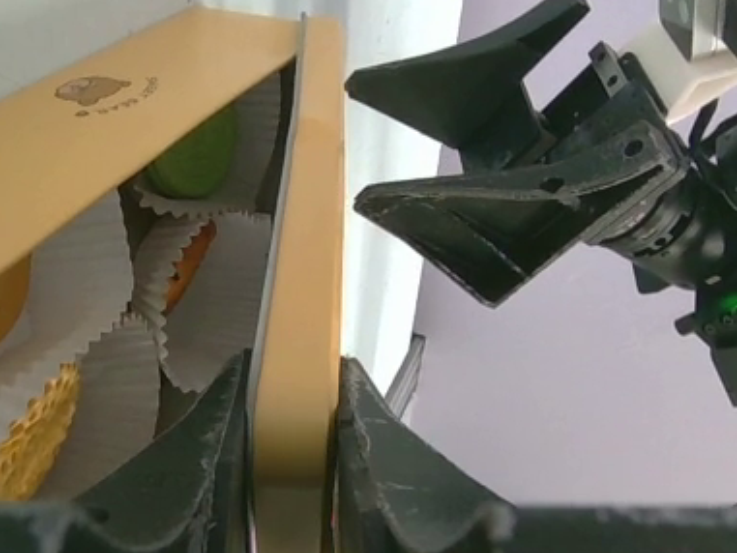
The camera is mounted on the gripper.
Prompt: What's the remaining forward stroke to the green cookie? Answer in centimetres. Digits only.
Response: 11.3

Prompt: How much more must the gripper move forward for its fingers to be level with the white paper liner at <211, 325>? Answer in centimetres. Digits only.
Response: 7.7

Prompt: I need to center on the green cookie. Shift left or right?
Response: left

Prompt: left shift needed to align gripper with the white paper liner at <211, 325>?
Response: yes

